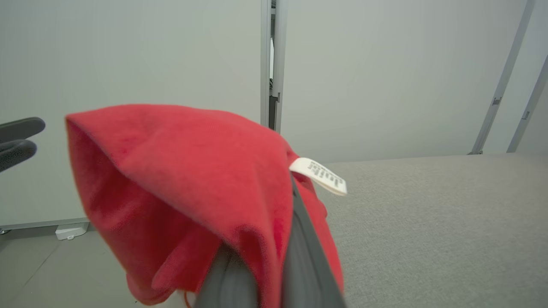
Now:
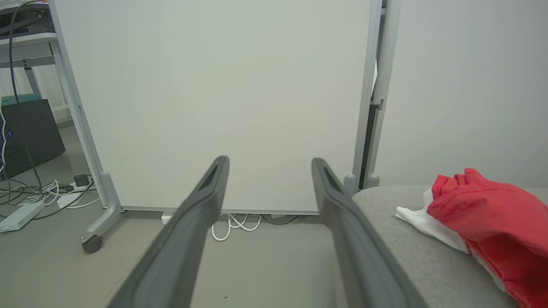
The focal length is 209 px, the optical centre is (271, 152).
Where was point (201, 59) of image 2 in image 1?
[82, 47]
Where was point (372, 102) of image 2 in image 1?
[271, 93]
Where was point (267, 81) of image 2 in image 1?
[165, 73]
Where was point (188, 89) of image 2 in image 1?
[69, 81]
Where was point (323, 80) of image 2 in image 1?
[224, 73]
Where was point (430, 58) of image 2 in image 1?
[315, 56]
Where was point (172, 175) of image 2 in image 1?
[62, 182]
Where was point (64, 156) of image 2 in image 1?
out of view
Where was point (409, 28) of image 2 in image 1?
[296, 28]
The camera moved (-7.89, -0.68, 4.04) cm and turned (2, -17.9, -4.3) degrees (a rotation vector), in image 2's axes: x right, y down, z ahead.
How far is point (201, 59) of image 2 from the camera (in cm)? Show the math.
In image 1: (82, 47)
Lens distortion: too large to triangulate
Depth by eye ≈ 63.3 cm
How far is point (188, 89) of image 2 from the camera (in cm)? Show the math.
In image 1: (69, 81)
Lens distortion: too large to triangulate
Depth by eye ≈ 67.0 cm
